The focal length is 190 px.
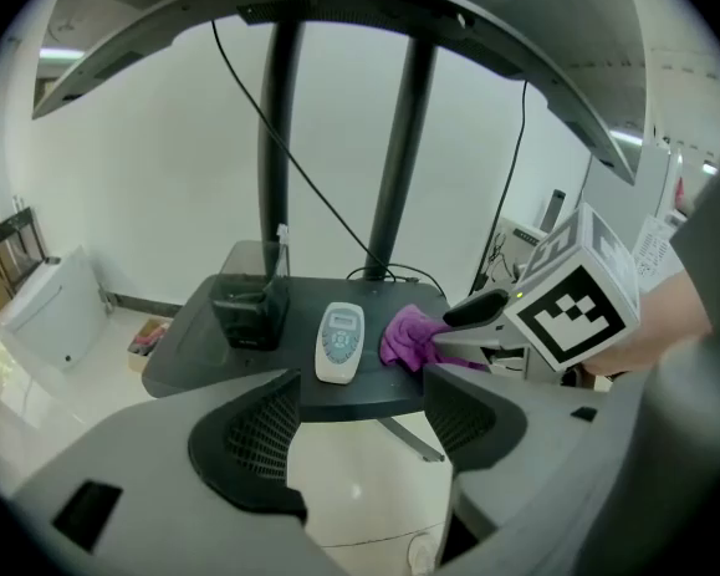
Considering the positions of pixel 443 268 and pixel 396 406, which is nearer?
pixel 396 406

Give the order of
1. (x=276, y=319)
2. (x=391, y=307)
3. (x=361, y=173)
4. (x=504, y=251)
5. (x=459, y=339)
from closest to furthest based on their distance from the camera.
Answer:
(x=459, y=339) → (x=276, y=319) → (x=391, y=307) → (x=361, y=173) → (x=504, y=251)

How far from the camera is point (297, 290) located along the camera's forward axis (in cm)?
32.0

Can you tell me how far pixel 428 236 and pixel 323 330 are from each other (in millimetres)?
691

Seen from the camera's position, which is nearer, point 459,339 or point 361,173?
point 459,339

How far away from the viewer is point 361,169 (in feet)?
1.924

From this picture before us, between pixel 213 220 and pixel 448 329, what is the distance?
2.838 ft

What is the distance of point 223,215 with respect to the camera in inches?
24.12

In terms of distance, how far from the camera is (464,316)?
22.2 centimetres

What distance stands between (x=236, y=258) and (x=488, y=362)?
1.026 ft

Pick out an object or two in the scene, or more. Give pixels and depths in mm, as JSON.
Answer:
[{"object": "purple cloth", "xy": [406, 336], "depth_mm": 237}, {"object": "black holder", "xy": [248, 311], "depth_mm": 186}, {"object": "white remote control", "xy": [338, 341], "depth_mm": 226}]

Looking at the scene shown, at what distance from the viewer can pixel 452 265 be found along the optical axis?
34.73 inches

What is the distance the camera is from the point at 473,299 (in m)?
0.215

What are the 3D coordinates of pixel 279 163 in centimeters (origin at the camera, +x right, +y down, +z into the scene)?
(-12.8, -19.2, 24.5)

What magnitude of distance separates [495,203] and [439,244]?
346 mm

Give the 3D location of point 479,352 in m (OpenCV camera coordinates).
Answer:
(0.121, 0.068, 0.168)

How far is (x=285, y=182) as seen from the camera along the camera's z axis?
271 mm

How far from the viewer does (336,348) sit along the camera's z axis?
21.8cm
